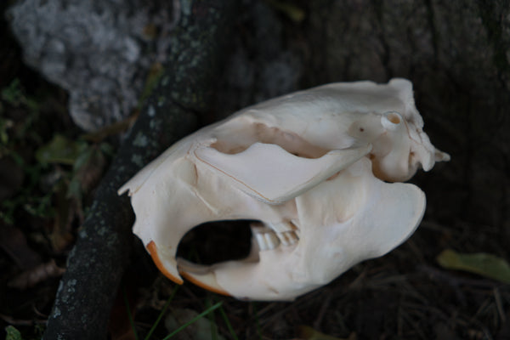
Report the longest visible dimension of the orange incisor tooth located at (161, 263). In cm, please. Just the number.
2.1

Depth estimate for the orange incisor tooth located at (161, 263), please. In cm, please. Just the number.
20.7

